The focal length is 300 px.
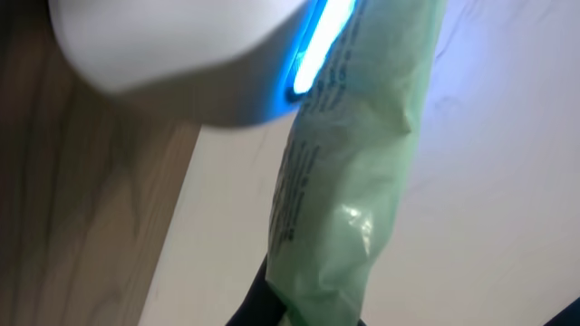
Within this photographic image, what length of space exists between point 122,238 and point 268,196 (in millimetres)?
115

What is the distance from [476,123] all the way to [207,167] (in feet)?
0.70

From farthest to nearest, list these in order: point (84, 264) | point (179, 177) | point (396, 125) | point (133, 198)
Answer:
point (179, 177), point (133, 198), point (84, 264), point (396, 125)

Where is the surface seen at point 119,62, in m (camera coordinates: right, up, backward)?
(-0.039, 0.023, -0.068)

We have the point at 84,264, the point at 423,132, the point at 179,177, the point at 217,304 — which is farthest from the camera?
the point at 217,304

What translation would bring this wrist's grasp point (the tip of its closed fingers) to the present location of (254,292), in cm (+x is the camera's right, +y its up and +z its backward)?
(-0.7, 0.5, 2.9)

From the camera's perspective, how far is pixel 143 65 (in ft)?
0.22

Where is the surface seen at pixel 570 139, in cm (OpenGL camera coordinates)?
(19.8, 1.5, -20.4)

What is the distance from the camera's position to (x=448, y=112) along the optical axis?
0.689 feet

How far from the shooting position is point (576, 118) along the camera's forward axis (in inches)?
7.80

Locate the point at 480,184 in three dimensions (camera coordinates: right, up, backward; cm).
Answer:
(15.0, -1.7, -22.6)

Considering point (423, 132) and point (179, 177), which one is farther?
point (179, 177)

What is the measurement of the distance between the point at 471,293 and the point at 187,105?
303 millimetres

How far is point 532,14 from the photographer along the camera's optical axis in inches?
7.10

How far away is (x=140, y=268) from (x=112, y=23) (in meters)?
0.25

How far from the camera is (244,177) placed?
25.6 centimetres

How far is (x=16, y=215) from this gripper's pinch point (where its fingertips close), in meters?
0.10

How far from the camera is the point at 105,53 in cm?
6.7

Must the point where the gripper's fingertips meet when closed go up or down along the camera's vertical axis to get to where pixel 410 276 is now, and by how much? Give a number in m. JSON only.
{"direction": "down", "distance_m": 0.071}

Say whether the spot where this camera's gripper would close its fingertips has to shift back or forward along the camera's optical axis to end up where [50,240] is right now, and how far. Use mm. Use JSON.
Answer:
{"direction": "forward", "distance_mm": 30}

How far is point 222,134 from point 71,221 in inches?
5.11

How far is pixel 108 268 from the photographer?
0.20m

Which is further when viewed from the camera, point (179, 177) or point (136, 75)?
point (179, 177)

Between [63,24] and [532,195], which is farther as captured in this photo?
[532,195]

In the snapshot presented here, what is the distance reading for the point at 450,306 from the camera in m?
0.28

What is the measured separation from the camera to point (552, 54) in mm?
187

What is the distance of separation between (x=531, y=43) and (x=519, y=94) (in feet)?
0.10
